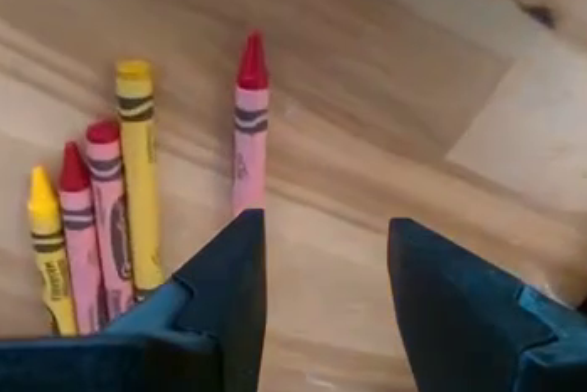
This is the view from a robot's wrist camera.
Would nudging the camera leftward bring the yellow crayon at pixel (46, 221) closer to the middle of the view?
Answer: yes
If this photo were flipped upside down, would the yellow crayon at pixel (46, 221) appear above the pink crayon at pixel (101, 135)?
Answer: yes
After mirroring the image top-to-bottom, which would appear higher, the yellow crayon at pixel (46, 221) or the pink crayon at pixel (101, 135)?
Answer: the yellow crayon
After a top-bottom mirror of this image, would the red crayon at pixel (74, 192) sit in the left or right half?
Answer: left
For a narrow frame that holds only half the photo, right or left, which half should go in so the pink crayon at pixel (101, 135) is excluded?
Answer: right
